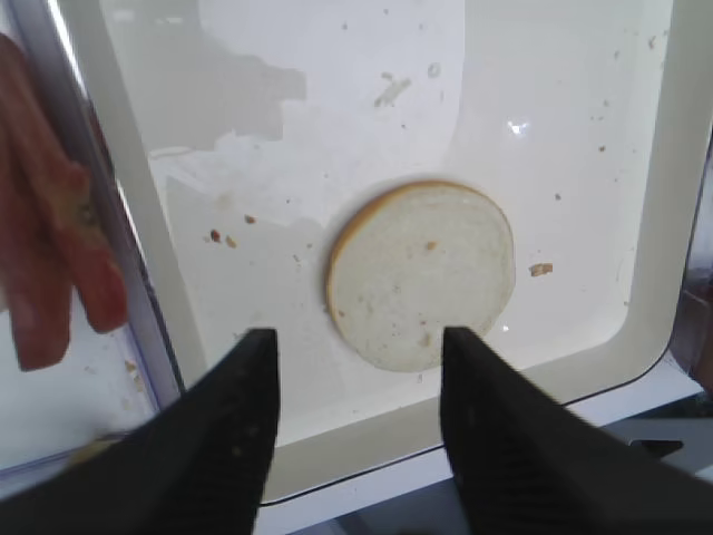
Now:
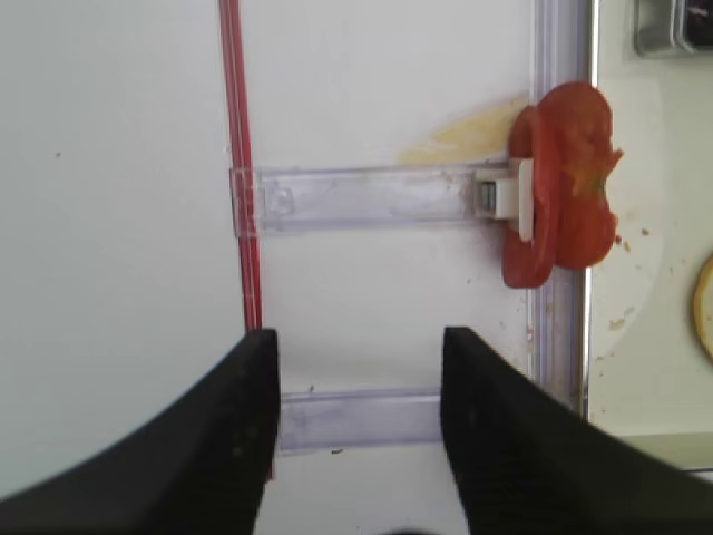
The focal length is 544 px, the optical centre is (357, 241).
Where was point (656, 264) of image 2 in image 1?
[275, 256]
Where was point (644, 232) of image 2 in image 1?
[249, 219]
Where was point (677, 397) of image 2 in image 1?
[335, 389]
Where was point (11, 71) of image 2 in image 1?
out of view
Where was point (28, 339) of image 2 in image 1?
out of view
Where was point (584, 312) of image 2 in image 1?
[190, 333]
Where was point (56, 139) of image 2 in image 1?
out of view
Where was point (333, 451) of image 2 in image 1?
out of view
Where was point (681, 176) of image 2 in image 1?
[280, 140]
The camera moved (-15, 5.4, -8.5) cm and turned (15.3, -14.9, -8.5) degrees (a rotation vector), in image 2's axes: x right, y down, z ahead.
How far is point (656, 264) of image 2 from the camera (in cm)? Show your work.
Match in image 1: (275, 256)
Lens distortion: small
Without the rotation = (275, 256) rotated by (-15.3, 14.9, 8.5) degrees = (405, 404)
Parallax in x = 405 - 656 = -251 px
Pixels from centre = 405 - 357 = 48 px
Depth = (focal length · move right - pixels from centre · move ahead) / parallax = (544 · (-15) - 48 · (-8.5)) / (-251) = (-8160 - (-408)) / (-251) = -7752 / (-251) = 30.9 cm
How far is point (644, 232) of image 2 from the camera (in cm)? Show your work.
Match in image 1: (249, 219)
Lens distortion: small
Without the rotation = (249, 219) rotated by (-15.3, 14.9, 8.5) degrees = (385, 360)
Parallax in x = 385 - 644 = -259 px
Pixels from centre = 385 - 357 = 28 px
Depth = (focal length · move right - pixels from centre · move ahead) / parallax = (544 · (-15) - 28 · (-8.5)) / (-259) = (-8160 - (-238)) / (-259) = -7922 / (-259) = 30.6 cm
